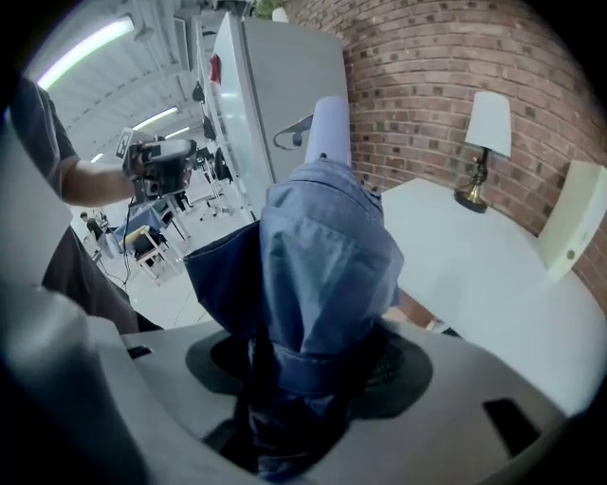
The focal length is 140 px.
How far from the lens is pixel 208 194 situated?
245.1 cm

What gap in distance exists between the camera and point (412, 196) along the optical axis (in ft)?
1.357

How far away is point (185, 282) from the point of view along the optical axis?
126.7 centimetres

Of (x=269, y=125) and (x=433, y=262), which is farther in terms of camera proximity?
(x=269, y=125)

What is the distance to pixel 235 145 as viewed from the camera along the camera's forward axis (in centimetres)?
68.5

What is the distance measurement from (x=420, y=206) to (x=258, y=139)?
60.9 centimetres

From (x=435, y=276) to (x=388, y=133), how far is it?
72.2 centimetres

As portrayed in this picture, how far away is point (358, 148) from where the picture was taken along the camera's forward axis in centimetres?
74.2

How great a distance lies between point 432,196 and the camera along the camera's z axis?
0.402m

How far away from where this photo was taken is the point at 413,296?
0.598ft

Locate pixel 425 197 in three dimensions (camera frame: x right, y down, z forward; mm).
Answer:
(412, -158, 400)

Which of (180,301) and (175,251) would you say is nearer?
(180,301)

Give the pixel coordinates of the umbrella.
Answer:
[322, 256]

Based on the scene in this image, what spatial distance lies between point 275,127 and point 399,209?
0.532 metres

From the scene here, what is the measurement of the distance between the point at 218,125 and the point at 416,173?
3.841 ft

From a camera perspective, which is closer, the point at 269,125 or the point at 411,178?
the point at 269,125

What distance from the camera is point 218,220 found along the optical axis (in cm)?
217.2

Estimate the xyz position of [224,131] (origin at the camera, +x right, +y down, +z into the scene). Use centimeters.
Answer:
(-54.8, -75.0, 73.6)
